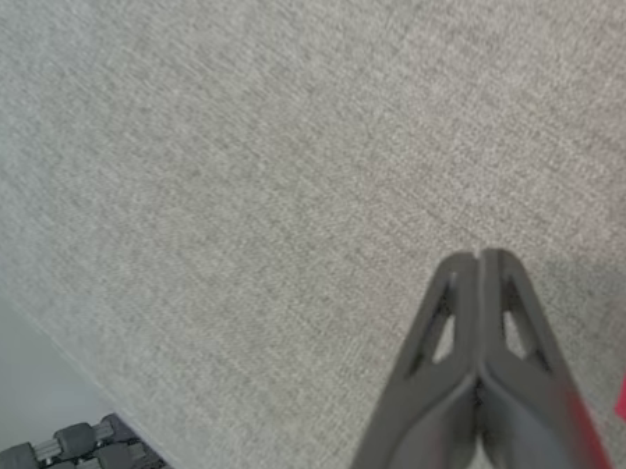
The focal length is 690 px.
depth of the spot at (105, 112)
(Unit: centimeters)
19.8
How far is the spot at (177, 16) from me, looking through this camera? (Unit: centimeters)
18.7
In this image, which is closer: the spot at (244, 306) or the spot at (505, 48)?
spot at (505, 48)
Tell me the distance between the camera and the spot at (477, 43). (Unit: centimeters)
14.9
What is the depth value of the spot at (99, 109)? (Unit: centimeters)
19.9
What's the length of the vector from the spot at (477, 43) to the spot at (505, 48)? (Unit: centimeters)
0.6
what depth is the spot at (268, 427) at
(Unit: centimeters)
17.8
